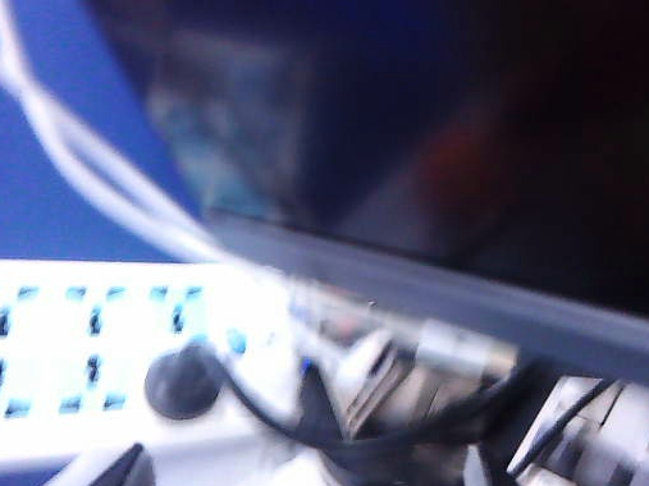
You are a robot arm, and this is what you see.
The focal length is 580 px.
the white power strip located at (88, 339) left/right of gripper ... left
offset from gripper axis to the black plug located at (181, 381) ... left by 3.5 inches, down by 5.8 inches
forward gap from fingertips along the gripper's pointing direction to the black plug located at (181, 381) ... 6.0 inches
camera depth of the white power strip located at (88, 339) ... 12.5 inches
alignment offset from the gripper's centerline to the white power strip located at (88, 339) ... left by 5.7 inches, down by 5.4 inches
